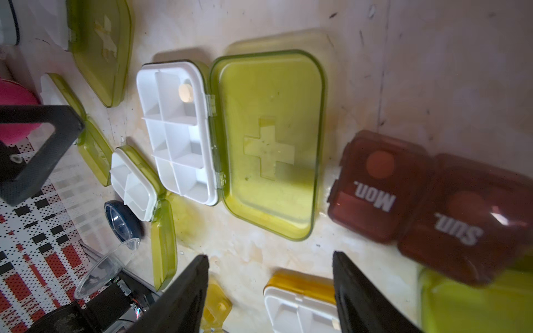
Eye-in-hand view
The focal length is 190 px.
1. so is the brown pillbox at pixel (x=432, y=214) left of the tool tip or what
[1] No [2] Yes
1
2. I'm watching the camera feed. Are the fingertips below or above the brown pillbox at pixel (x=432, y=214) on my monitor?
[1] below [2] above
1
